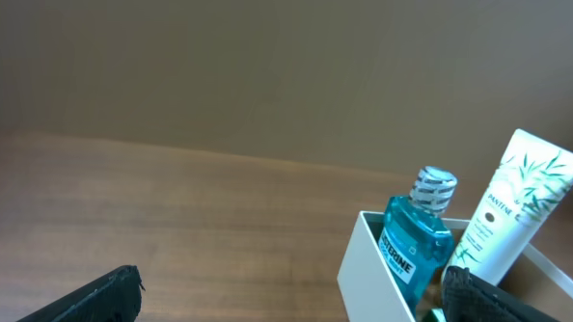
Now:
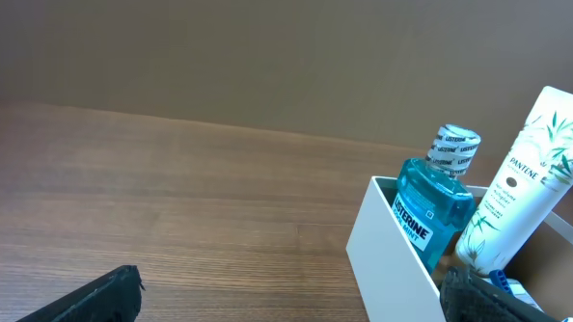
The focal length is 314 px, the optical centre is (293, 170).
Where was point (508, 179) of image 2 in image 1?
[487, 215]
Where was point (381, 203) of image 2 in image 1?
[368, 238]
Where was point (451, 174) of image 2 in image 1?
[431, 213]
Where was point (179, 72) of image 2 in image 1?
[179, 105]
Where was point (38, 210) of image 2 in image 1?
[41, 243]
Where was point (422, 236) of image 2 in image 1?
[407, 270]
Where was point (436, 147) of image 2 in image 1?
[417, 187]
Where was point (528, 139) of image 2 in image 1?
[503, 177]
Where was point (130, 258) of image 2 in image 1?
hidden
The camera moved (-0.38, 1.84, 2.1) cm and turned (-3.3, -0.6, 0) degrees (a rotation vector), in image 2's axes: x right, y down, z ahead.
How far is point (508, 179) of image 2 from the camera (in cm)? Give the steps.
Match in image 1: (487, 215)
Lens distortion: small
With the camera's turn undone = (487, 215) rotated by (3.3, 0.6, 0) degrees = (490, 197)
Shift in x = 490 - 508 = -18 px
Pixels from centre = 490 - 293 = 197 px
Depth = (focal length · move right - pixels from centre · move ahead) / shift = (314 · (-0.38) - 197 · 2.1) / (-18) = (-119.32 - 413.7) / (-18) = -533.02 / (-18) = 29.6 cm
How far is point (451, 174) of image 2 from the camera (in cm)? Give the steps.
Match in image 1: (431, 213)
Lens distortion: small
With the camera's turn undone = (431, 213) rotated by (3.3, 0.6, 0) degrees = (434, 195)
Shift in y = 195 - 174 = 21 px
Pixels from centre = 195 - 170 = 25 px
Depth = (focal length · move down - pixels from centre · move ahead) / shift = (314 · 1.84 - 25 · 2.1) / 21 = (577.76 - 52.5) / 21 = 525.26 / 21 = 25.0 cm
